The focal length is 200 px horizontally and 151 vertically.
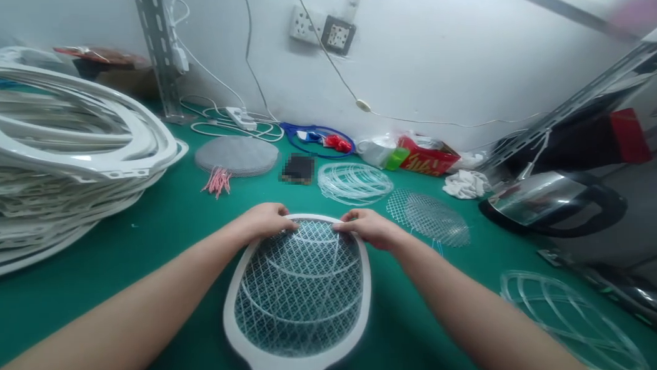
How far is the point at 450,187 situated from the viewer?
2.242 ft

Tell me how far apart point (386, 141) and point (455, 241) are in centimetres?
41.4

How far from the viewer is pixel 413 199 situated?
0.561 m

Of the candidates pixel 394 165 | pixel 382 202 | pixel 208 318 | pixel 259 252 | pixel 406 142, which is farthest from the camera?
pixel 406 142

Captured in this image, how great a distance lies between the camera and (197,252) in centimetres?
20.2

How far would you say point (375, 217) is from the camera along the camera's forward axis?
301mm

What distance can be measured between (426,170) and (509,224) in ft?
1.050

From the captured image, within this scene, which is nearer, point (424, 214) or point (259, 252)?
point (259, 252)

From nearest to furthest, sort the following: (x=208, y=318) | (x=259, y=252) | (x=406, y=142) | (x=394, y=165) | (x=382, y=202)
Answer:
(x=208, y=318) < (x=259, y=252) < (x=382, y=202) < (x=394, y=165) < (x=406, y=142)

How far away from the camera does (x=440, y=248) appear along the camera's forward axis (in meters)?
0.429

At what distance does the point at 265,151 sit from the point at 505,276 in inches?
25.29

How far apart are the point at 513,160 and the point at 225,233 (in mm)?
1177

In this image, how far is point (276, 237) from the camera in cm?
31.5

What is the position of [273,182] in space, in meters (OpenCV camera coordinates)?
(-0.127, -0.008, 0.456)

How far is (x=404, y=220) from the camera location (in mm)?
474

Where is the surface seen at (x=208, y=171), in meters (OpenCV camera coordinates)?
(-0.248, -0.037, 0.409)

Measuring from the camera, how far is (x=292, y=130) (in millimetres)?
704

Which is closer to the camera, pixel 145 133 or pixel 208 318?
pixel 208 318

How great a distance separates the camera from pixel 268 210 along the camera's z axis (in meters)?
0.278

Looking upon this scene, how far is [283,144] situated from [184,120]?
0.298 m

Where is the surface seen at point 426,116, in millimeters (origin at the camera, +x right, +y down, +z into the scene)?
(340, -316, 659)

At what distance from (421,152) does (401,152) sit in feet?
0.258
